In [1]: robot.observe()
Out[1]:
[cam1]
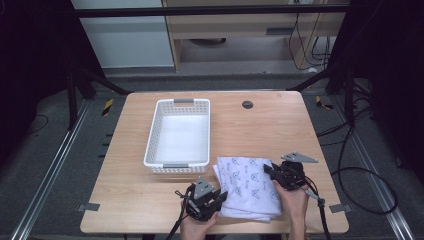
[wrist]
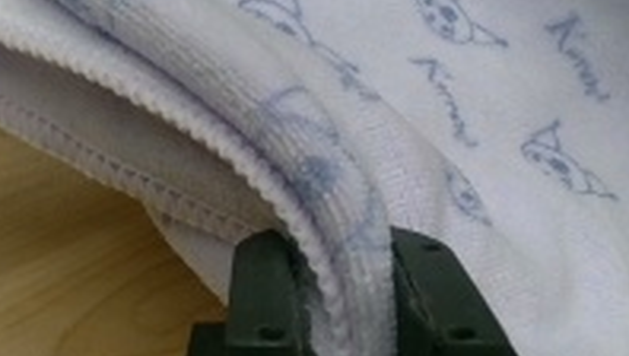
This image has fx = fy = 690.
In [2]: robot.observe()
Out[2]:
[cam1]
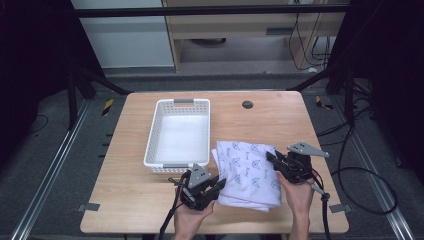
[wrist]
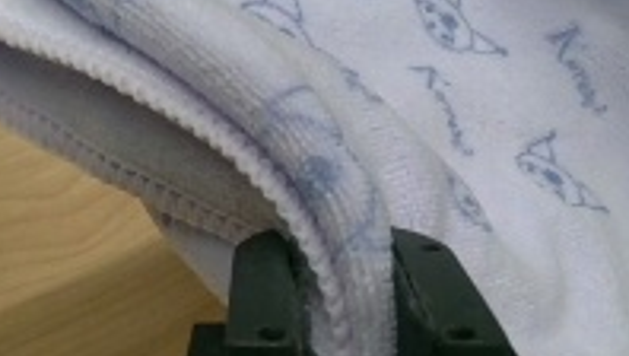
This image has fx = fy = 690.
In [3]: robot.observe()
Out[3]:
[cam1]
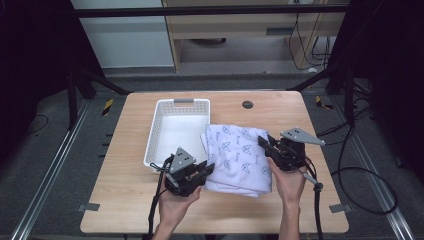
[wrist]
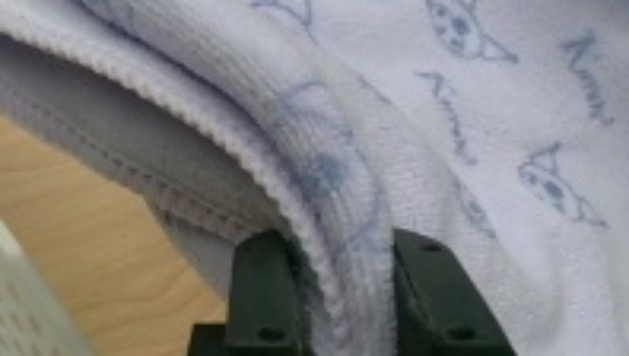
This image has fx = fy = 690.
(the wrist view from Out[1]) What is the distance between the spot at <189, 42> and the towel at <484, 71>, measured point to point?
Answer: 11.6 centimeters
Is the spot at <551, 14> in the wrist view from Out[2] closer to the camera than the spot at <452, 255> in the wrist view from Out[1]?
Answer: no
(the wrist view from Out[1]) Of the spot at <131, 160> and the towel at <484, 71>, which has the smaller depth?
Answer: the spot at <131, 160>
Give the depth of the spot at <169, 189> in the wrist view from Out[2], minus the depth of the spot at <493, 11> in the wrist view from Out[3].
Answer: -7.9 centimeters
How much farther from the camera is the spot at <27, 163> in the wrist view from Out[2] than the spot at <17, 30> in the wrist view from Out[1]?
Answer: 17.5 centimeters
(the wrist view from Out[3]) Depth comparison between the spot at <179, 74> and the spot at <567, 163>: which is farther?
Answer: the spot at <567, 163>
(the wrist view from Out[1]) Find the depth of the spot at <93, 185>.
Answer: 17.8 centimeters
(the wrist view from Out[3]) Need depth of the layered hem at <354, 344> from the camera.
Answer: 9.3 centimeters
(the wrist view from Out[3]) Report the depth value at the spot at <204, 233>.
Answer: 12.8 centimeters
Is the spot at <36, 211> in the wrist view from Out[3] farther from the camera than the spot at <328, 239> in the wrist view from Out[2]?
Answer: yes
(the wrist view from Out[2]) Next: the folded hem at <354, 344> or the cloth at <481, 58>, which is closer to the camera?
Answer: the folded hem
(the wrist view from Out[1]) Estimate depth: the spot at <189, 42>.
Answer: 9.6 centimeters
